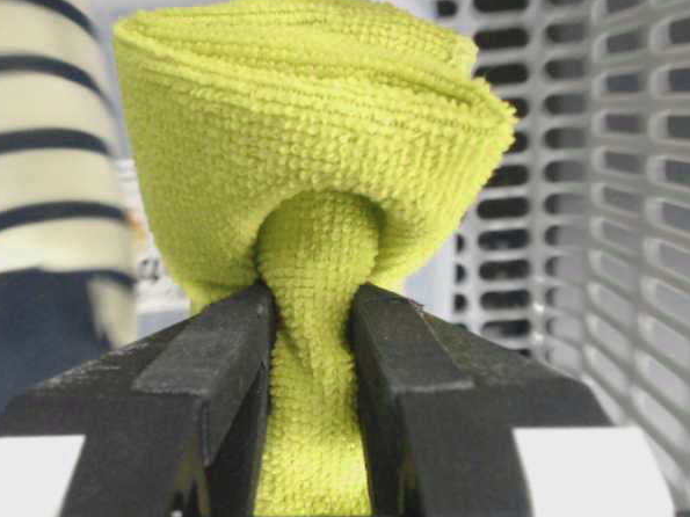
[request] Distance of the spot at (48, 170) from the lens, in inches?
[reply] 7.7 in.
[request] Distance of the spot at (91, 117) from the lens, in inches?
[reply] 8.1 in.
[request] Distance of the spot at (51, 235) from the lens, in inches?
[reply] 7.7 in.
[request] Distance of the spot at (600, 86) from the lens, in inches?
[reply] 11.3 in.
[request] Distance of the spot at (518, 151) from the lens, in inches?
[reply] 12.6 in.
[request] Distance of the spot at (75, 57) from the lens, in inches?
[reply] 8.0 in.
